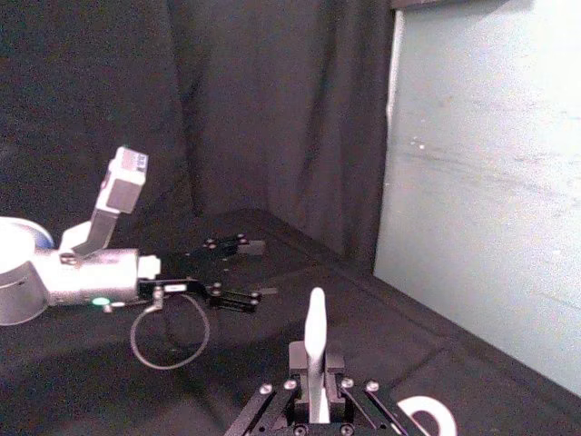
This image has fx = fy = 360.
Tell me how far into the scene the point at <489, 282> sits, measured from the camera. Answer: It's roughly 31.0 in from the lens.
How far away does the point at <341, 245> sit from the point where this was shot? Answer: I'd estimate 41.0 in.
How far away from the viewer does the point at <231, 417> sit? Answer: I'd estimate 14.7 in.
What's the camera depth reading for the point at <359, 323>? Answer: About 20.3 in.
